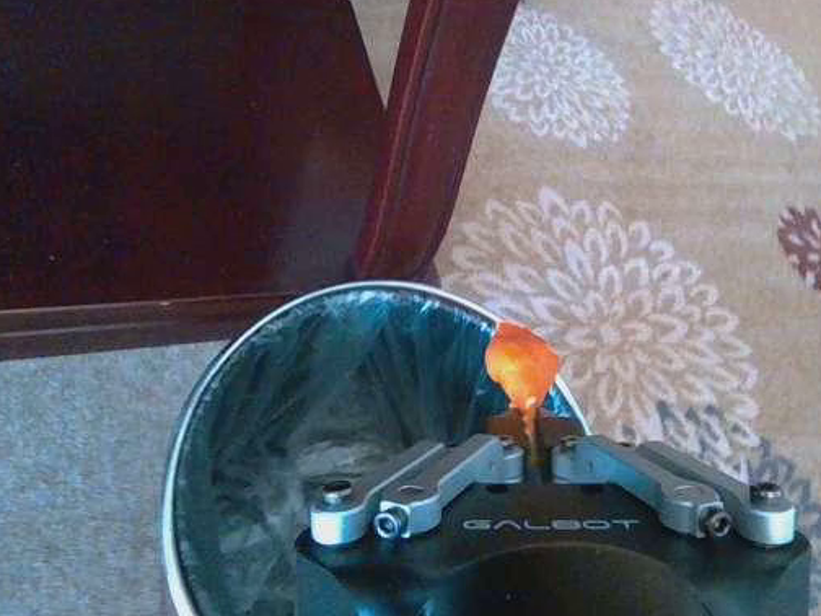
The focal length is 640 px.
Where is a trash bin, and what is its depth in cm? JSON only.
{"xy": [359, 370], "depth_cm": 44.9}
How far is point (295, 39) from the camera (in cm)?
73.7
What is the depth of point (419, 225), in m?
0.58
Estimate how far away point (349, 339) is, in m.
0.40
